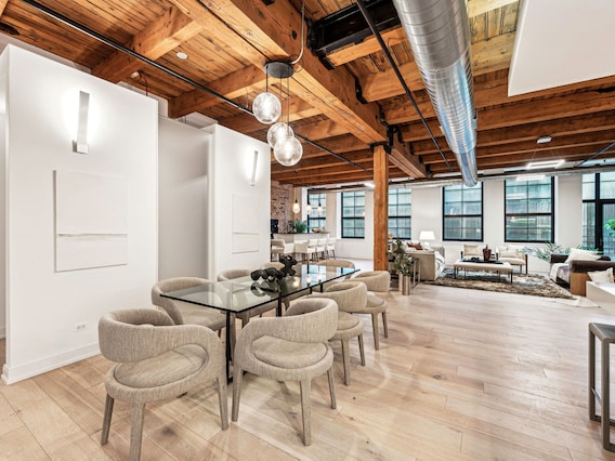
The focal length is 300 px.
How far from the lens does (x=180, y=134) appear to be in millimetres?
4274

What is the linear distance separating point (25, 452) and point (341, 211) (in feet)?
38.0

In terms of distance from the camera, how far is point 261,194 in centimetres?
498

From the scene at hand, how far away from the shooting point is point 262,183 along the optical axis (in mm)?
5006

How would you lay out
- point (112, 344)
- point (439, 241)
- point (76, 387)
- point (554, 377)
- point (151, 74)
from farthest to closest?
point (439, 241) > point (151, 74) > point (554, 377) > point (76, 387) > point (112, 344)

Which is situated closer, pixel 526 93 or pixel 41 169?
pixel 41 169

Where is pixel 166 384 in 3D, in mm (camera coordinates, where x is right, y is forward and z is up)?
(-747, 1522, -812)

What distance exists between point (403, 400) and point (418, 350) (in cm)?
103

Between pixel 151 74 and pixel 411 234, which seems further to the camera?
pixel 411 234

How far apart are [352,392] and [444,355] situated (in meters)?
1.26

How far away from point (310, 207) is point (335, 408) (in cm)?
815

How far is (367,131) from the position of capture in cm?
434

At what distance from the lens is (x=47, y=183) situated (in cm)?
252

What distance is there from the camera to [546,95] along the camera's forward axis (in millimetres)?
4092

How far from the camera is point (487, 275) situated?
8.03 m

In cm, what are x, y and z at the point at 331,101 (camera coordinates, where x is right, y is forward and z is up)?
(26, 324, 141)

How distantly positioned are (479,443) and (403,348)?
1.35m

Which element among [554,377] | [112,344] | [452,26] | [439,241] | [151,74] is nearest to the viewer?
[112,344]

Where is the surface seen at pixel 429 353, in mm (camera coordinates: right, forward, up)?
(1235, 3084, -1254)

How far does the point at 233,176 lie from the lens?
438 centimetres

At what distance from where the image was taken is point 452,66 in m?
2.22

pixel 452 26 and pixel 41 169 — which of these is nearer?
pixel 452 26

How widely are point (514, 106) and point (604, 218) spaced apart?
6.53m
